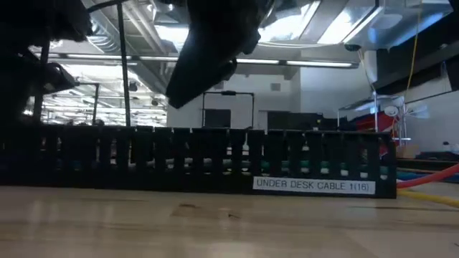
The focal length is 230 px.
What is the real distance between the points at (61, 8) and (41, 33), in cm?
6.1
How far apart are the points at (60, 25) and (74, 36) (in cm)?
1.7
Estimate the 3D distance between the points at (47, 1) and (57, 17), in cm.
1.7
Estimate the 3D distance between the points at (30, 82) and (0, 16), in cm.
6.3
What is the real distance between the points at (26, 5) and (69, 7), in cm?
3.4
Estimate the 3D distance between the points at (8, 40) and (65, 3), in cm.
7.1
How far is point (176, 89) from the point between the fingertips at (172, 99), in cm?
2.0
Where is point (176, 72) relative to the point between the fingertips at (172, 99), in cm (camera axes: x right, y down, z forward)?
0.8, -1.9, -1.9
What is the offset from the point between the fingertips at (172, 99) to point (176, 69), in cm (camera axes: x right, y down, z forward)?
0.8, -2.1, -2.0
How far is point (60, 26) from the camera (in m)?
0.244
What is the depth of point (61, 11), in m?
0.220
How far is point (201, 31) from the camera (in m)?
0.187
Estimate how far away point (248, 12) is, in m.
0.174
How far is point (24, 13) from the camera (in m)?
0.228
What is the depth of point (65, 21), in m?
0.237
